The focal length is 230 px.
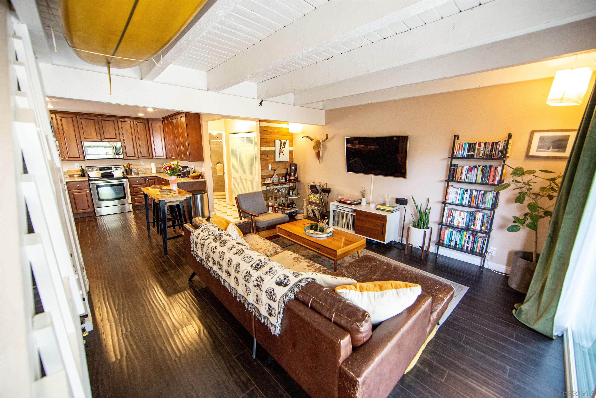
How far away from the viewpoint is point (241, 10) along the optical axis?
1481 mm

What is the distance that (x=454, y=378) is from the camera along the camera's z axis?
1651 mm

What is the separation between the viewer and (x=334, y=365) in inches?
44.9

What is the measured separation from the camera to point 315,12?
1.49m

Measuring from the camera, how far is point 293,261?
245 centimetres

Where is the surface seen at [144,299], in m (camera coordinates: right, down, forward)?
(-1.64, 1.07, 2.42)

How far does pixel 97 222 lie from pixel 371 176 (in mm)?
5709

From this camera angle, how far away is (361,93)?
2.99 metres

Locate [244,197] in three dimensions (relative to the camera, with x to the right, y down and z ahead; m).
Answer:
(-0.95, -0.03, 4.07)

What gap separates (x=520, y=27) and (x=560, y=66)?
5.59 ft

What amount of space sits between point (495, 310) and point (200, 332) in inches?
115

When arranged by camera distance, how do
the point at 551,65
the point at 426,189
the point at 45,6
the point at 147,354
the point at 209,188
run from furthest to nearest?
the point at 209,188 > the point at 426,189 > the point at 551,65 > the point at 147,354 > the point at 45,6

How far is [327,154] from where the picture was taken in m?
4.96

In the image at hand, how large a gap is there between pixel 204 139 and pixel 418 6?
4571mm

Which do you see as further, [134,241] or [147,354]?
[134,241]

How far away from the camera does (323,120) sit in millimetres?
4723

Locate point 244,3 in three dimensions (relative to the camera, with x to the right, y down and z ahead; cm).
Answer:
(-33, -120, 141)

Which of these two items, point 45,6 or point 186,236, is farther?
point 186,236

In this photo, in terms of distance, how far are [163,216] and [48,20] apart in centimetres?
232

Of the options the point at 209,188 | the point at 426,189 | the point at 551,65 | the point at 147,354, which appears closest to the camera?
the point at 147,354

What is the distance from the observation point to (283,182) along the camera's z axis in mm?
5379

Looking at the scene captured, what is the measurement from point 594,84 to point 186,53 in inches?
139

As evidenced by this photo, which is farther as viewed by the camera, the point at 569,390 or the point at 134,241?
the point at 134,241
